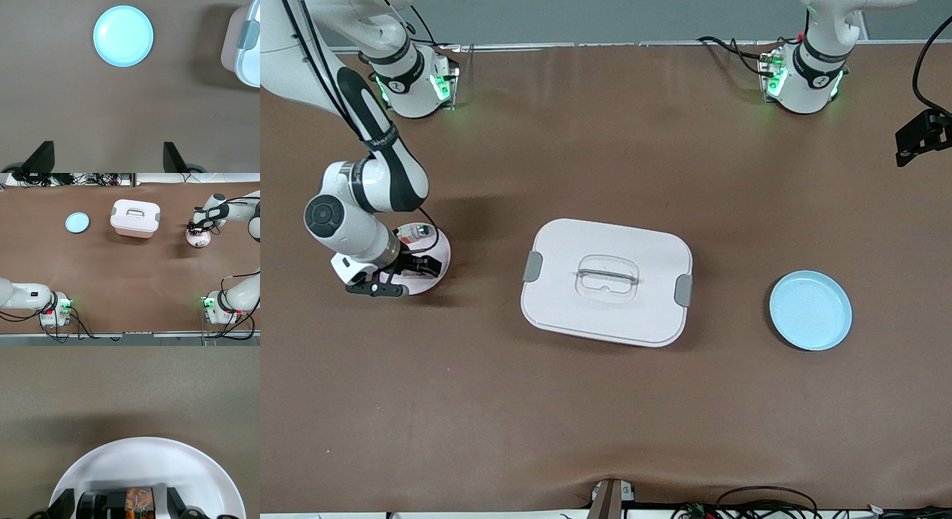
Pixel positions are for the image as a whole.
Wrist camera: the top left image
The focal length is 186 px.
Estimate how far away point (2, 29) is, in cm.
60.2
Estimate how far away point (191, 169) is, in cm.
11.1
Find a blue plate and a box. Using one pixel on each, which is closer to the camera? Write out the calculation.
Blue plate: at (123, 35), depth ≈ 58.5 cm
Box: at (255, 47), depth ≈ 43.6 cm
Depths: 43.6 < 58.5
Closer to the camera: box
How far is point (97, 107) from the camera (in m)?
0.650
